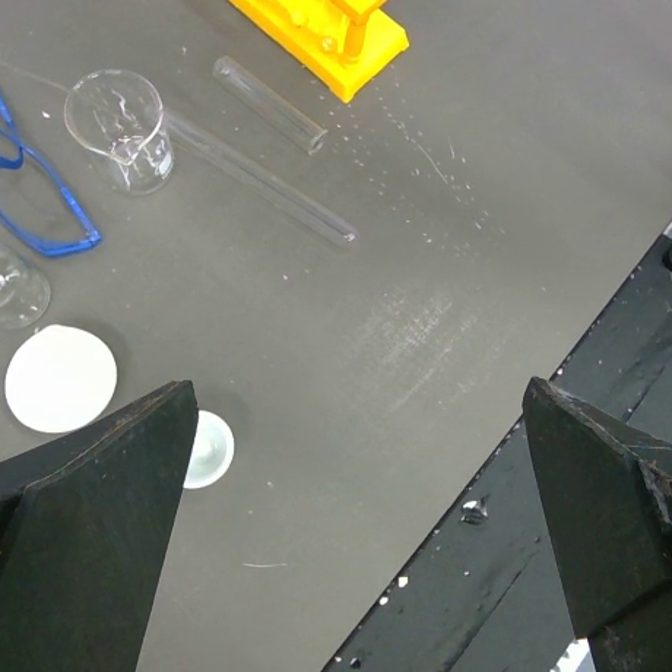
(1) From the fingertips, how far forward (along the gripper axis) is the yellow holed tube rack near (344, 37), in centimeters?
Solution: 34.9 cm
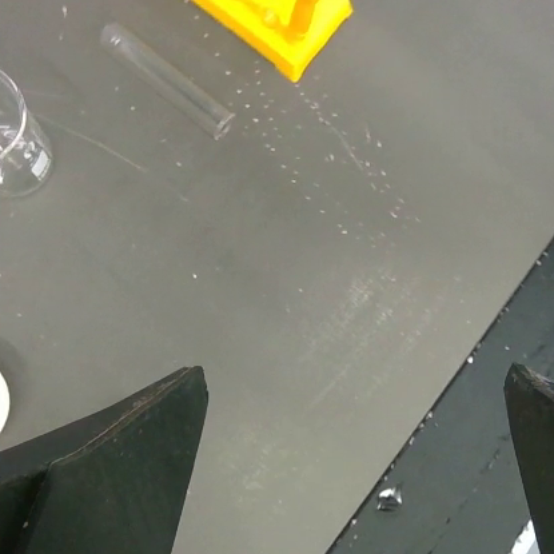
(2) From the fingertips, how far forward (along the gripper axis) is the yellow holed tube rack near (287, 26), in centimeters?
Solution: 29.9 cm
